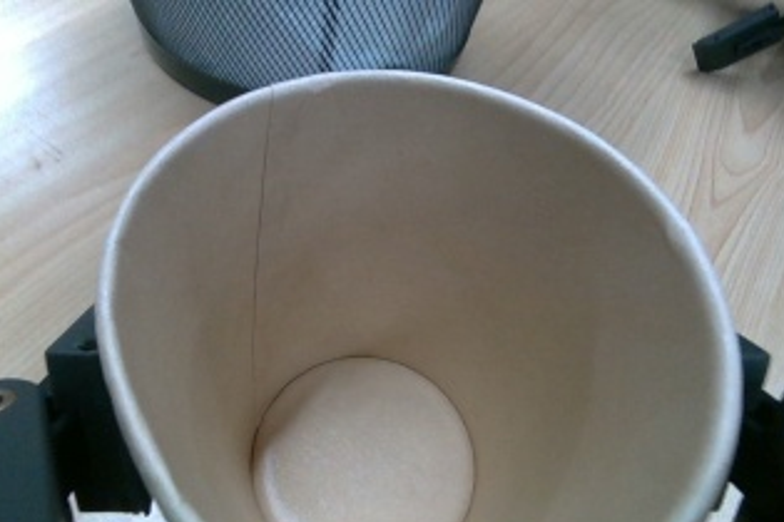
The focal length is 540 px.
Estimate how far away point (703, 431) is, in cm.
6.3
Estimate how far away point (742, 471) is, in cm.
7.4
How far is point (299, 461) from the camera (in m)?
0.149
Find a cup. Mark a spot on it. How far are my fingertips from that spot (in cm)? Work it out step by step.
Where the fingertips would meet: at (394, 308), depth ≈ 11.2 cm
Cup: at (416, 361), depth ≈ 16.2 cm
Forward = object depth − fingertip depth = 16.2 − 11.2 = 5.0 cm
Right of the fingertips ≈ 1.1 cm
Down from the fingertips ≈ 1.7 cm
Distance = √(forward² + right² + down²) = √(5.0² + 1.1² + 1.7²) = 5.4 cm
